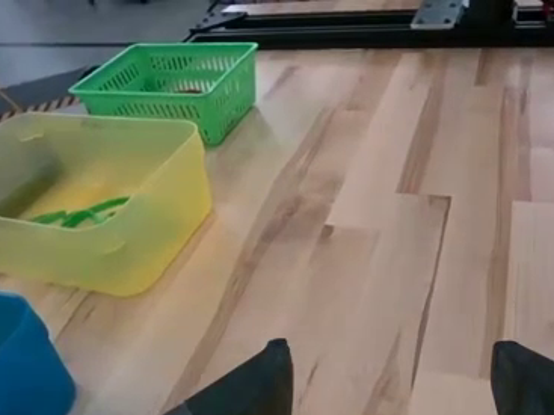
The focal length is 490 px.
[request] Based on the image, should the gripper go right or left to line up with the yellow basket at x=55, y=163?
[reply] left
[request] Would 20 cm of travel straight ahead put the fingertips short of the yellow basket at x=55, y=163? Answer yes or no.
[reply] yes
